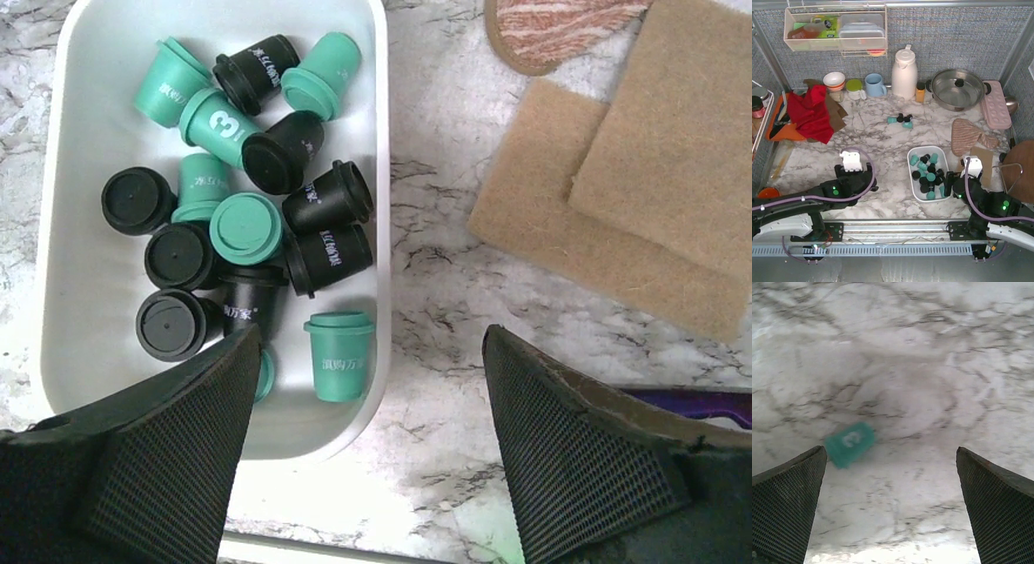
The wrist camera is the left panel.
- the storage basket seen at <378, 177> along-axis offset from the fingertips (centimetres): 8.4
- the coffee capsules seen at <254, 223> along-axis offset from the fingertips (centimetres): 8.9
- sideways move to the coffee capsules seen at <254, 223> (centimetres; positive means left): 5.6
